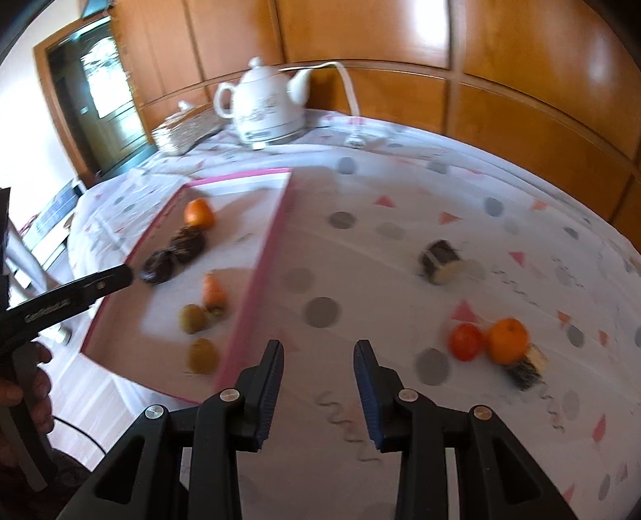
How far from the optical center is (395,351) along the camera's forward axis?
7.26 inches

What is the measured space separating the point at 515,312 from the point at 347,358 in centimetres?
17.5

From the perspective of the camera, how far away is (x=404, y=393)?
0.237 feet

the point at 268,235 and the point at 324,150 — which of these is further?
the point at 324,150

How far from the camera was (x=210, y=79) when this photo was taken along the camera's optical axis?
63.4 centimetres

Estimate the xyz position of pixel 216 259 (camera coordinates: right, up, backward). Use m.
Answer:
(-0.114, 0.002, -0.266)

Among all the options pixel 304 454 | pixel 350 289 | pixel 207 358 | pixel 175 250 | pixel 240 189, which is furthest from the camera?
pixel 240 189

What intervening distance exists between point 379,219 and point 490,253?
138mm

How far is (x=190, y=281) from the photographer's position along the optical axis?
24.9 centimetres

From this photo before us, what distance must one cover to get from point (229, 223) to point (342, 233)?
0.474 ft

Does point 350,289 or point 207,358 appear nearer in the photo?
point 207,358

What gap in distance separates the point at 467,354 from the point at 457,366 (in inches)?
0.61

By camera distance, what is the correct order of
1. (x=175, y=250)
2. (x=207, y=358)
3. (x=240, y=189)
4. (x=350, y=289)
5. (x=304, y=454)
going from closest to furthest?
(x=304, y=454) < (x=207, y=358) < (x=350, y=289) < (x=175, y=250) < (x=240, y=189)

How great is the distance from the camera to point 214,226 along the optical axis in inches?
12.15

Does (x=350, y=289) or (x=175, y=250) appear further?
(x=175, y=250)

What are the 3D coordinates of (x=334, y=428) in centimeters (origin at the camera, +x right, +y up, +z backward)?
(1.0, -11.6, -14.8)

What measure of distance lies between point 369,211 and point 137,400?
325mm

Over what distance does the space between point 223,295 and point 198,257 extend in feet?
0.295

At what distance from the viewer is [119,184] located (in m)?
0.551

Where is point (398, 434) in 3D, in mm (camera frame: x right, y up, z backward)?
(23, -50, -59)

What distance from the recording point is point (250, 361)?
7.34 inches

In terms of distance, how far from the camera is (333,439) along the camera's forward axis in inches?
5.61

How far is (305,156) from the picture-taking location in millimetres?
379
